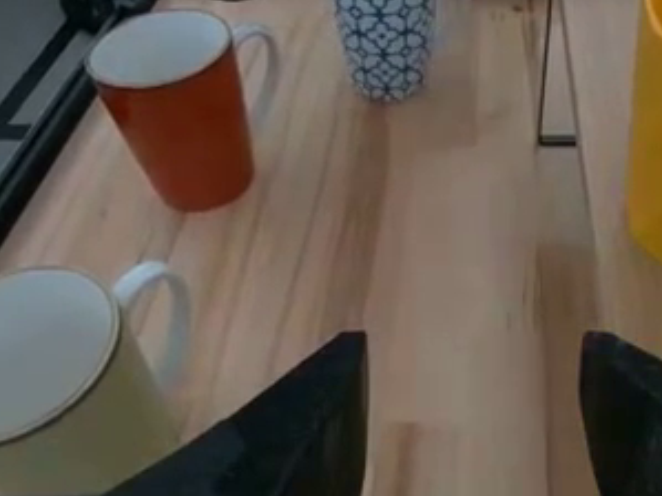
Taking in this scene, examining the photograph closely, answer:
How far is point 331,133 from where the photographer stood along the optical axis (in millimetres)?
587

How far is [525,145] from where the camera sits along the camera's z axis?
1.791 feet

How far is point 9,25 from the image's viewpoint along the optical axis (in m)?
2.617

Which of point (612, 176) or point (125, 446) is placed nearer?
point (612, 176)

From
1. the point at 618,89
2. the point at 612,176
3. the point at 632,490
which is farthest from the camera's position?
the point at 618,89

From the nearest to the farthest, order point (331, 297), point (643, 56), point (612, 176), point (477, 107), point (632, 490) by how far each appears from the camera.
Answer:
1. point (632, 490)
2. point (643, 56)
3. point (612, 176)
4. point (331, 297)
5. point (477, 107)

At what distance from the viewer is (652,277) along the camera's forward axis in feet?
0.878

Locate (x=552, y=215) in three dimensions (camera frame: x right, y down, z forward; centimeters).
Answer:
(15.7, -2.3, 49.2)

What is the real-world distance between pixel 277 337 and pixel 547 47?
0.369 metres

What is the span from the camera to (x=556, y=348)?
1.381ft

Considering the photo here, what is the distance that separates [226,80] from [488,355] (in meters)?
0.248

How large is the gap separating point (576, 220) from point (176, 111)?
27.9 centimetres

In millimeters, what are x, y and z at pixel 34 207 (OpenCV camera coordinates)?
(-224, -31, 578)

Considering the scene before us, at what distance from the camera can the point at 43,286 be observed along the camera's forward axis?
0.352 meters

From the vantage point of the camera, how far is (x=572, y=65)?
371 mm

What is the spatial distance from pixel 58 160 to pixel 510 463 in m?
0.436

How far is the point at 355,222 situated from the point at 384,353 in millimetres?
115

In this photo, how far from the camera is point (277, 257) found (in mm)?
504

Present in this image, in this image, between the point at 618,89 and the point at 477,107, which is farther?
the point at 477,107

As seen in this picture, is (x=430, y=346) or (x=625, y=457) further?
(x=430, y=346)

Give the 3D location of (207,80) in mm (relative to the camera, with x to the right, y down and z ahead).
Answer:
(-77, -107, 472)

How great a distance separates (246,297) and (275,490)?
42.6 cm

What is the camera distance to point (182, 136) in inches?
19.39
